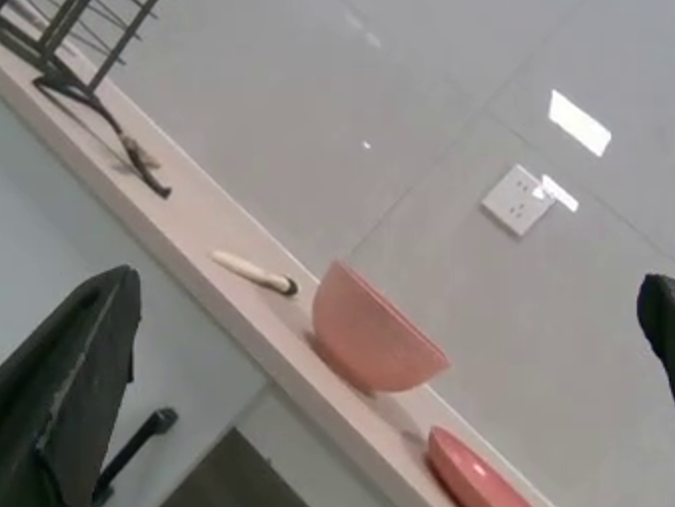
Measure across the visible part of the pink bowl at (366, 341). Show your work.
Real size ≈ 12.2 cm
Endpoints: (315, 294), (415, 386)
Size in the image = √((415 - 315)² + (386 - 294)²) = 136 px
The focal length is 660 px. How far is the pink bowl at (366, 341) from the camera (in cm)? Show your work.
Depth = focal length · real size / size in the image = 660 · 12.2 / 136 = 59.2 cm
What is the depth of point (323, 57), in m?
1.126
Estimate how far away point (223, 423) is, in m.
0.502
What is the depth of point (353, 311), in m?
0.560
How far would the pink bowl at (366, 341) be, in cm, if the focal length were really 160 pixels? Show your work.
Depth = focal length · real size / size in the image = 160 · 12.2 / 136 = 14.4 cm
